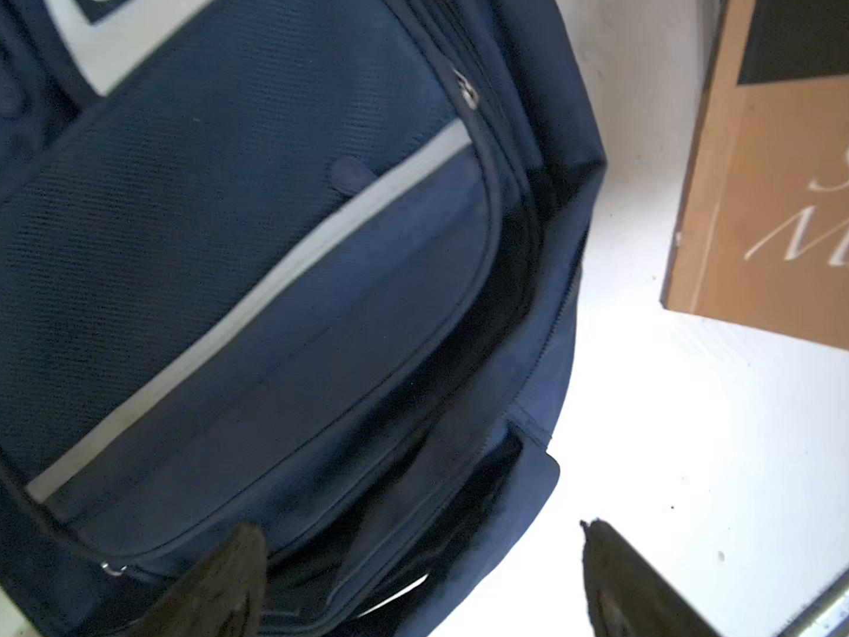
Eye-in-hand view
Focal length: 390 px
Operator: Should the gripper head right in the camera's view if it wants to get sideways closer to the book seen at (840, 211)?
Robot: yes
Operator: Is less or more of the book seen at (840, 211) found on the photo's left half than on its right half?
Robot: less
